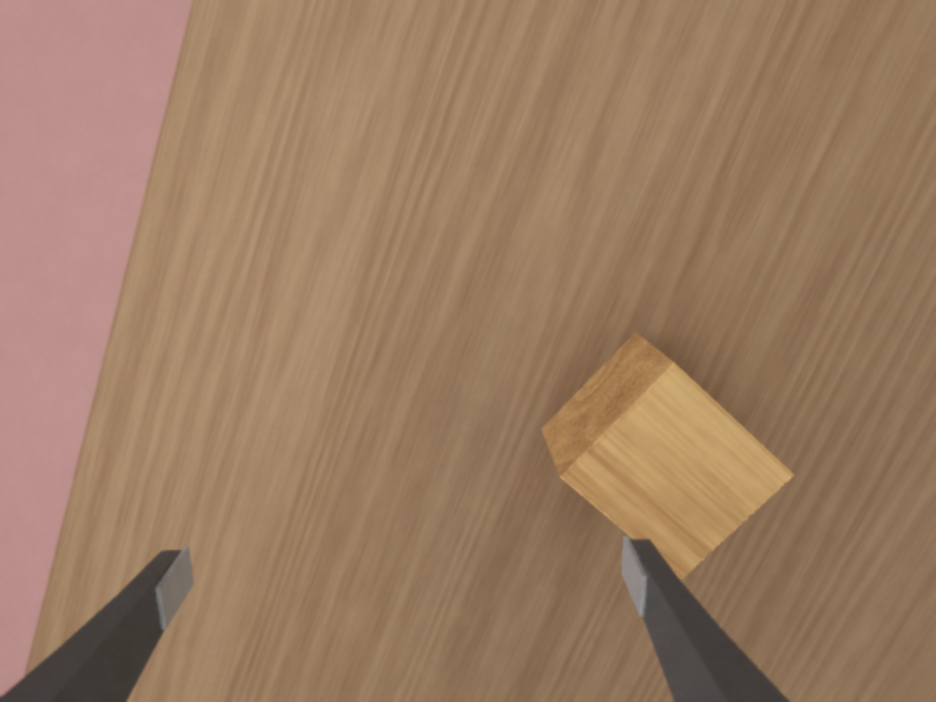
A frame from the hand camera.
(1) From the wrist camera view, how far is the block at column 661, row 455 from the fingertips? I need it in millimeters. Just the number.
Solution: 90
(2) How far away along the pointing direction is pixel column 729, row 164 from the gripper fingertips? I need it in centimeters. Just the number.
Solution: 9.8
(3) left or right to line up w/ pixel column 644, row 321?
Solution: right
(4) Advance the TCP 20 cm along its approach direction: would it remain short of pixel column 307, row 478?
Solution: no
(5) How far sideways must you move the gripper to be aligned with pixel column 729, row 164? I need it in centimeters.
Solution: right by 10.1
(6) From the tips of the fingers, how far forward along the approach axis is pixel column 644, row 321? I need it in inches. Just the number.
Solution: 3.8
